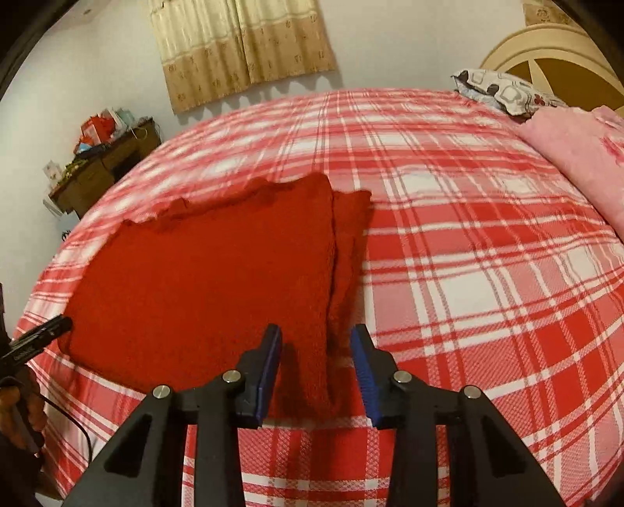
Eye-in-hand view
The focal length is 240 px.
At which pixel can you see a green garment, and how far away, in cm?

I don't see any green garment in this image.

